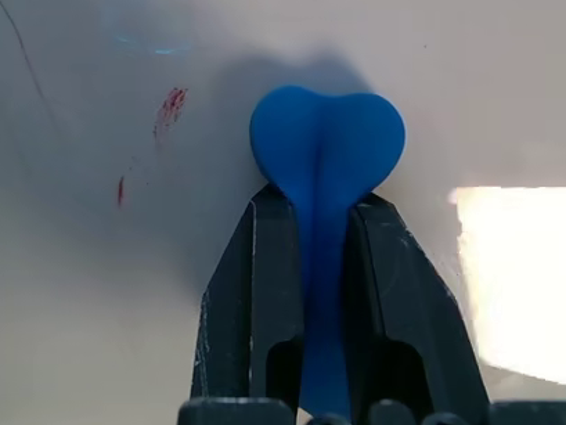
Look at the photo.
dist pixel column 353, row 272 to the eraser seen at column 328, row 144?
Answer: I get 2.6 cm.
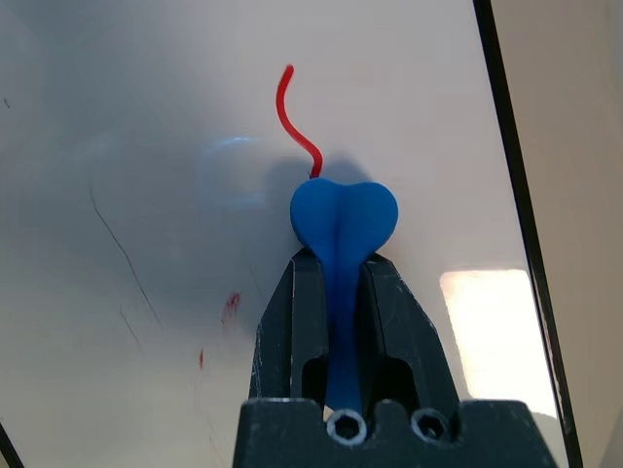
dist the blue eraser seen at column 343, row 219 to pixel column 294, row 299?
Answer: I get 3.0 cm.
